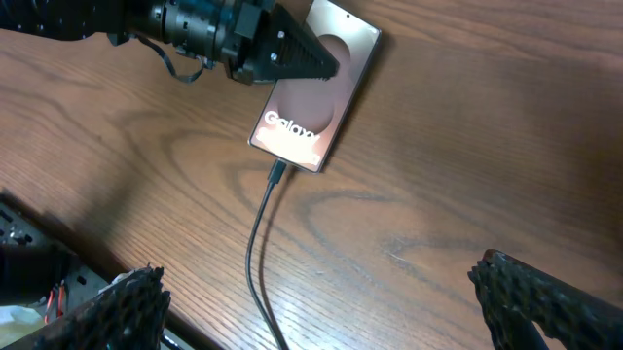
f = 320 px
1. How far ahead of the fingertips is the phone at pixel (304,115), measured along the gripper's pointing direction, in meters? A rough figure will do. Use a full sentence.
In the pointing direction, the distance still to close between the jaws and the phone at pixel (304,115) is 0.25 meters.
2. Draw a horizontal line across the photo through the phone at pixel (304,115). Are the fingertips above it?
No.
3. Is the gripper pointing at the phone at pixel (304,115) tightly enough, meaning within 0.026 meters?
Yes
